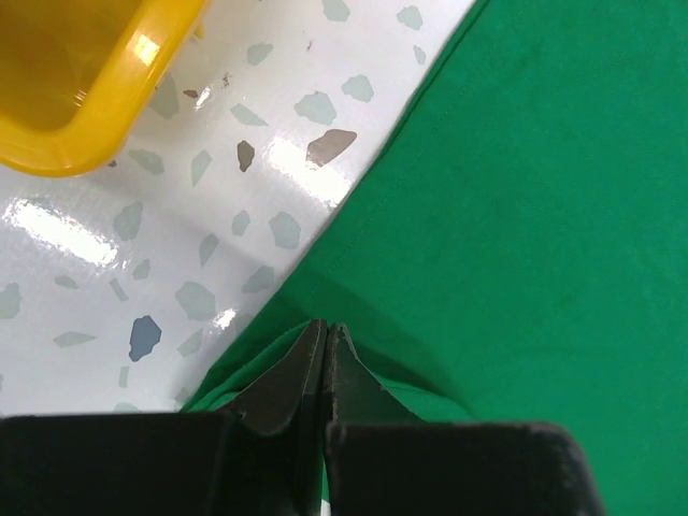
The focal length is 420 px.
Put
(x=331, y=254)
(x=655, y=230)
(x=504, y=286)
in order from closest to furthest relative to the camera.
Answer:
(x=331, y=254), (x=504, y=286), (x=655, y=230)

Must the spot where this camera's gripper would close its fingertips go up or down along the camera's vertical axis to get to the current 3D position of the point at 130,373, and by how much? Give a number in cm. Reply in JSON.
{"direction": "down", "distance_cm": 2.6}

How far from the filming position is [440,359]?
0.758 feet

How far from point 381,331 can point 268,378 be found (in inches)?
5.05

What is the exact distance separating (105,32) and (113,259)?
3.37 inches

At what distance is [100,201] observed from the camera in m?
0.165

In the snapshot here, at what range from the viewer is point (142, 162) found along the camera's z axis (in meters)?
0.166

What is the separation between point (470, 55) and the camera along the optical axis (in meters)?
0.193

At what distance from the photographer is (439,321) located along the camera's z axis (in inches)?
8.84

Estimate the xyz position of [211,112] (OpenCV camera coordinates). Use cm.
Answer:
(-5.7, -6.0, 16.9)

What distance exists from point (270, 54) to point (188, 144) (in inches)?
1.95

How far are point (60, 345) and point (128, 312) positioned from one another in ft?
0.099

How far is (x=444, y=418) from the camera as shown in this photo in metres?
0.242

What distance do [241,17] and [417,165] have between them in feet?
0.318

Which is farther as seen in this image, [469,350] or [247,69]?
[469,350]

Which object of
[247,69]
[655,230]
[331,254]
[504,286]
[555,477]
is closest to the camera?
[555,477]

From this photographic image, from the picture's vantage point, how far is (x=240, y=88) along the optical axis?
0.170 m

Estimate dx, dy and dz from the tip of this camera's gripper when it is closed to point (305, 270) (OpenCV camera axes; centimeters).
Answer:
(-1.3, -2.0, 4.8)

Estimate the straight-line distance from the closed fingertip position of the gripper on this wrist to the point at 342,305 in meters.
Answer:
0.058

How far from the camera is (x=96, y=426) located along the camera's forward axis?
33 millimetres

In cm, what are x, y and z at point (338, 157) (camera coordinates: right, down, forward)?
(-0.6, -4.7, 18.8)

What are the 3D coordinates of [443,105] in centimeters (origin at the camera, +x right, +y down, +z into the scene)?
(4.3, -7.3, 19.5)

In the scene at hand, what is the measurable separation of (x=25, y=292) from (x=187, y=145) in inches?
3.44

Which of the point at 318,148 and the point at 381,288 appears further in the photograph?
the point at 381,288

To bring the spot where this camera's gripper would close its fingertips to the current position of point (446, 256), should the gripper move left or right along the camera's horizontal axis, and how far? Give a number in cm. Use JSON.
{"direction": "right", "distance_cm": 5.7}

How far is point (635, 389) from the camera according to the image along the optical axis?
28.6 centimetres

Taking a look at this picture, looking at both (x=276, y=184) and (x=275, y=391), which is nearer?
(x=275, y=391)
